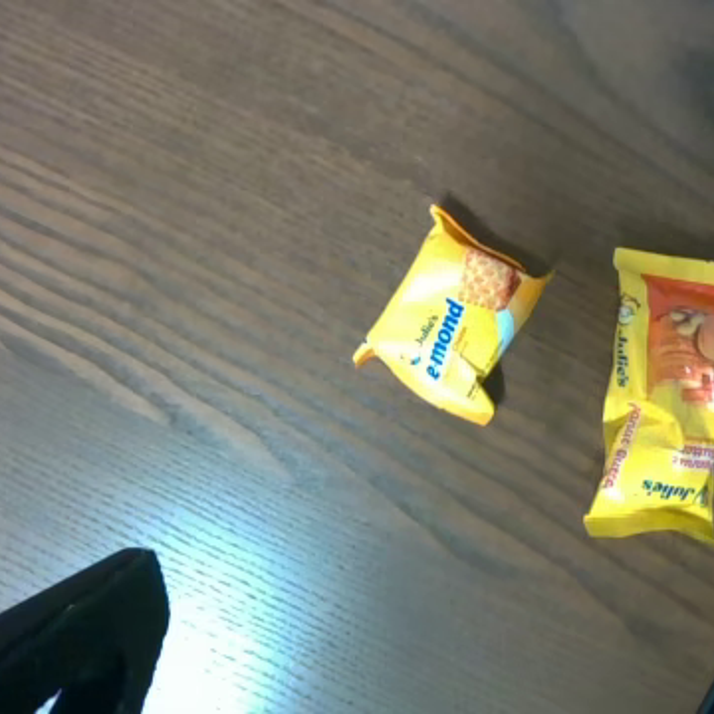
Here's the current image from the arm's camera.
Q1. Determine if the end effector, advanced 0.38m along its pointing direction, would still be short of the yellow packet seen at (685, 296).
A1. No

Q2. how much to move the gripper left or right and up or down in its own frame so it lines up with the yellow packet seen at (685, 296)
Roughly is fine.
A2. Right: 0.10m; down: 0.02m

